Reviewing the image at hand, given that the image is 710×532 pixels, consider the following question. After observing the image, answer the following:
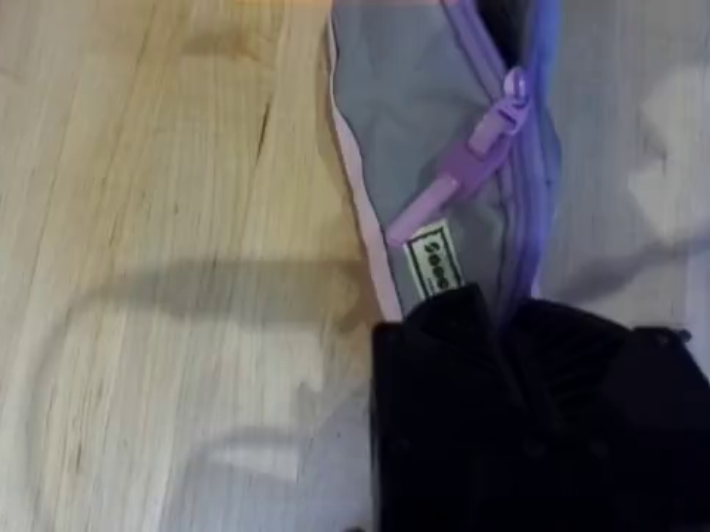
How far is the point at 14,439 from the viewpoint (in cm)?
24.2

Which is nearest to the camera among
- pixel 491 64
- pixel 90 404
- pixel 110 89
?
pixel 491 64

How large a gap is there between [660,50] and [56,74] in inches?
12.46

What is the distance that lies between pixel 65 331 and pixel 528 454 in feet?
0.709

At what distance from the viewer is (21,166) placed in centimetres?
25.9

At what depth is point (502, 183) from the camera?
0.183 metres

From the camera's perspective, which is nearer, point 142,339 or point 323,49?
point 142,339

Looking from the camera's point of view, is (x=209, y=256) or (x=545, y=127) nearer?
(x=545, y=127)

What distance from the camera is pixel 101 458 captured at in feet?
0.800

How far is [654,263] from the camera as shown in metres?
0.279

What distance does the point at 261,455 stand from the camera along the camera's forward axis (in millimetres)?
250

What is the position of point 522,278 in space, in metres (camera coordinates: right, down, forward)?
(0.056, 0.004, 0.180)

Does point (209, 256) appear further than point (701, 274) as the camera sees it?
No

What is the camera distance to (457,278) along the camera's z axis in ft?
0.637

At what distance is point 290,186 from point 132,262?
83 mm

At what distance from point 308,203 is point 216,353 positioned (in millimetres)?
85

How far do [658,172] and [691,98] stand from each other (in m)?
0.048

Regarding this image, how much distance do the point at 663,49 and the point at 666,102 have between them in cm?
3.1

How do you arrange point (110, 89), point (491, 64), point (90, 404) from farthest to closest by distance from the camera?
point (110, 89) > point (90, 404) > point (491, 64)

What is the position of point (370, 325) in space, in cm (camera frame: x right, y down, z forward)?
(0.8, 2.9, 26.2)

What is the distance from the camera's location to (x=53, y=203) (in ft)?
0.845

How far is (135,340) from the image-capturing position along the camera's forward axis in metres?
0.252

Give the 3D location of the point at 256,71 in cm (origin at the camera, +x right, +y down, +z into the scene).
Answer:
(-5.0, -9.8, 27.5)
